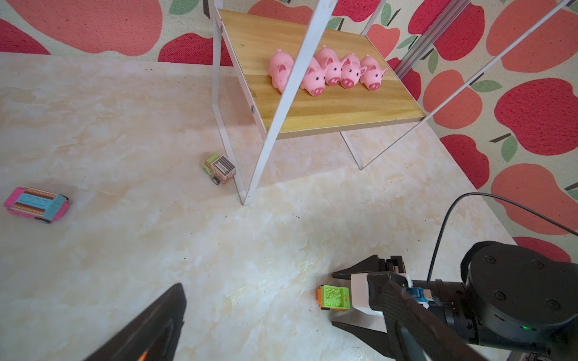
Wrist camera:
<question>Reading the image from its top edge downward, does the green-and-orange truck seen at (334,297) come after the green-cabbed truck seen at (219,169)?</question>
<answer>yes</answer>
<question>If sunlight bounced off a mirror at the green-cabbed truck seen at (219,169) and landed on the green-and-orange truck seen at (334,297), which way in the frame would the reflected light travel, left or right?</question>
<answer>right</answer>
<question>Which way, left or right in the image, would the green-cabbed truck seen at (219,169) be shoved if the green-and-orange truck seen at (334,297) were pushed straight into it?</question>
<answer>left</answer>
